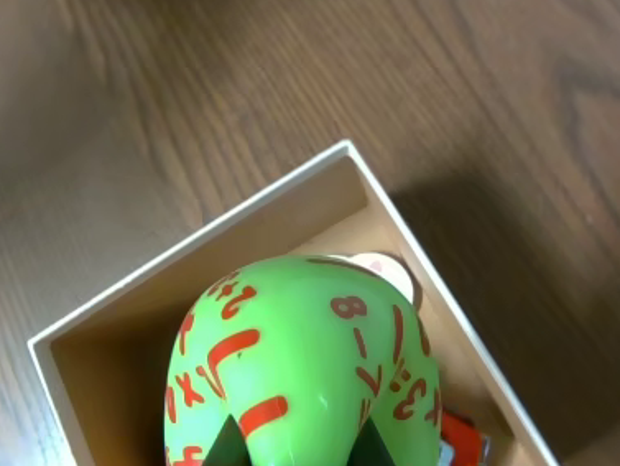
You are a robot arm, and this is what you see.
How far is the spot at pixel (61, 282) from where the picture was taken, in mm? 379 mm
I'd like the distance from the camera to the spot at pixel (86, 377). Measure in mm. 282 mm
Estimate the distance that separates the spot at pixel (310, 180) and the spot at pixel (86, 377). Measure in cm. 16.1 cm
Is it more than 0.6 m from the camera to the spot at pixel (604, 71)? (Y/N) N
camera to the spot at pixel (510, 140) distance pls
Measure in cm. 33.3 cm
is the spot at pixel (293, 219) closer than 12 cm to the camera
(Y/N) N
